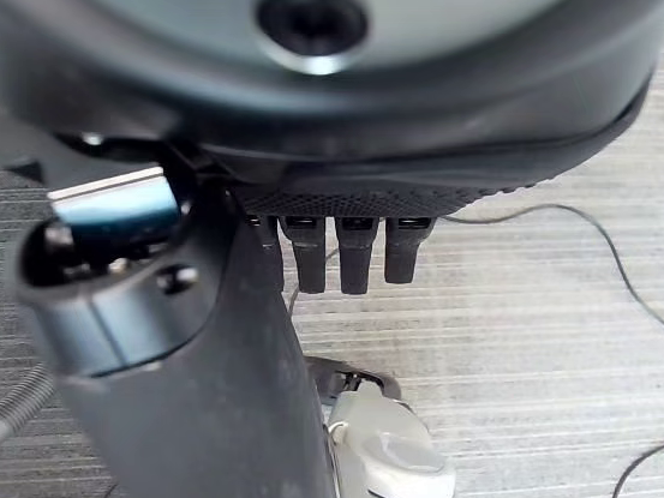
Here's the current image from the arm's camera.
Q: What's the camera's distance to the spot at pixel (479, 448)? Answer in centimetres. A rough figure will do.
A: Around 61 cm.
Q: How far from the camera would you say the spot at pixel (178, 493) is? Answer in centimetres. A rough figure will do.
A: It's about 6 cm away.
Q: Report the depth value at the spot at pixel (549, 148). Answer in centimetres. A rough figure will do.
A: Maybe 7 cm.
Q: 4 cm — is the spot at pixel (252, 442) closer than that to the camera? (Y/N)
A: N
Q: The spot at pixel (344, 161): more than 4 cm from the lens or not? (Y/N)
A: Y
